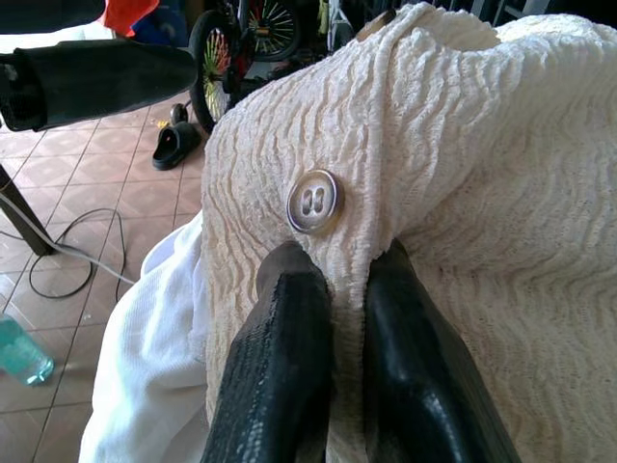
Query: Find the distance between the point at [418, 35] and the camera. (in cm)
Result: 9.1 cm
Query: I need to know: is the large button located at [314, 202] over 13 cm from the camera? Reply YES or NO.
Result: NO
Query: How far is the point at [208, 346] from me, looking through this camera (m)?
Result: 0.117 m
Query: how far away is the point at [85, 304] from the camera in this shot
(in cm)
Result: 98.0 cm
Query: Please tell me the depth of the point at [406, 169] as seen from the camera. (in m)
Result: 0.081 m
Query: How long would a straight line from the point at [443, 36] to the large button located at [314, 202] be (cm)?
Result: 6.6 cm
